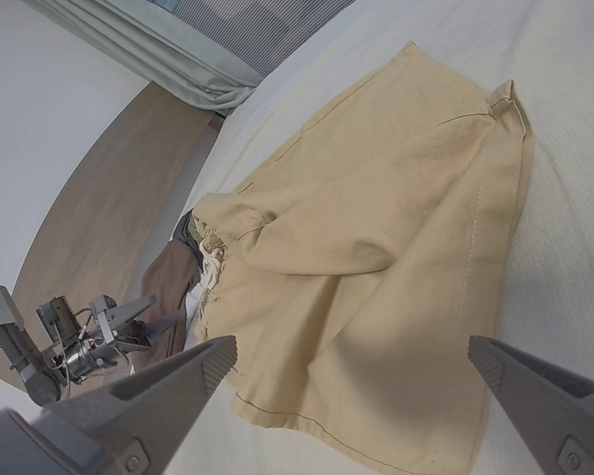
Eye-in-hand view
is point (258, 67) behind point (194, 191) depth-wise yes
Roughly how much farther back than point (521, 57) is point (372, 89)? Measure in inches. about 6.1 inches
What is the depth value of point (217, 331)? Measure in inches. about 13.6 inches
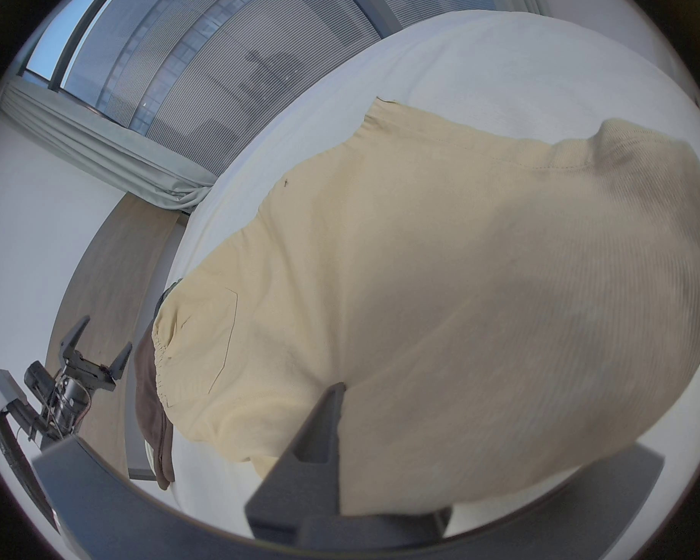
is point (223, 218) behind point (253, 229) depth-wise yes
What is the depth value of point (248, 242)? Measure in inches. about 8.7 inches
